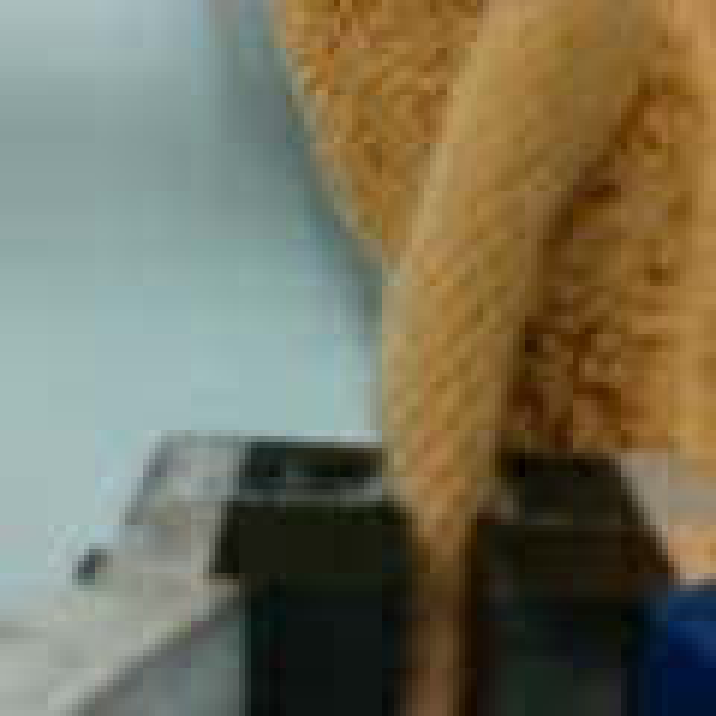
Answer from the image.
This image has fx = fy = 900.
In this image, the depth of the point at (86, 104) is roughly 0.137 metres.
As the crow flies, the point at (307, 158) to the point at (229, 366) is 0.034 metres.
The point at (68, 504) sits 0.147 metres from the camera.
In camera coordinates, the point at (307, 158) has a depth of 0.136 metres.
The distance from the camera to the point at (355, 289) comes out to 0.138 metres.
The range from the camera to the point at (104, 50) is 0.136 metres.
